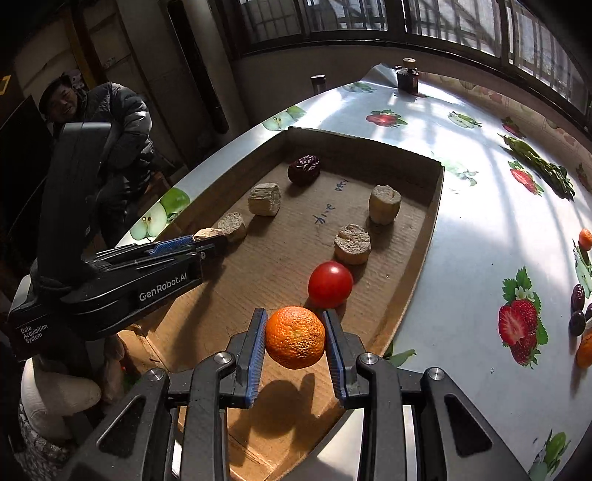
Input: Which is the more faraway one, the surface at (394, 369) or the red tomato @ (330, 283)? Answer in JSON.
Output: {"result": "red tomato @ (330, 283)"}
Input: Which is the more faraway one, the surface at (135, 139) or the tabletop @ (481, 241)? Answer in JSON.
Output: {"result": "surface at (135, 139)"}
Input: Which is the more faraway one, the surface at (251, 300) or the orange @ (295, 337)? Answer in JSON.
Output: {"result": "surface at (251, 300)"}
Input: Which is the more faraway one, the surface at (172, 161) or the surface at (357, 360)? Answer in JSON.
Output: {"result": "surface at (172, 161)"}
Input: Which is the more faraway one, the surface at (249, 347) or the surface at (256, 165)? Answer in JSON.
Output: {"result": "surface at (256, 165)"}
